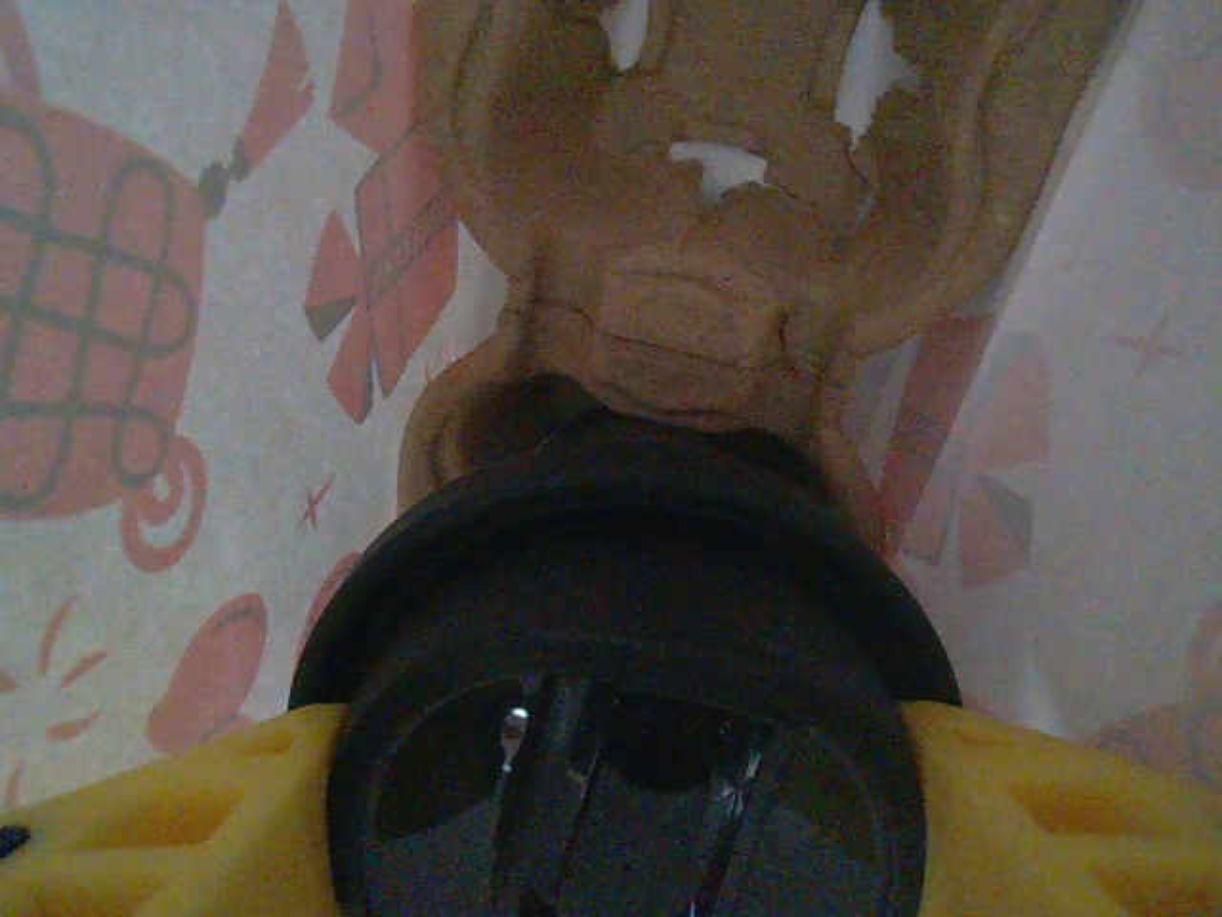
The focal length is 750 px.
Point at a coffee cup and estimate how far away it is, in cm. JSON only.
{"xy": [631, 631], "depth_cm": 6.5}
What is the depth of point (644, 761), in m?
0.073
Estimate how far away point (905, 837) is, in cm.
7.2
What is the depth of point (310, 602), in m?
0.109
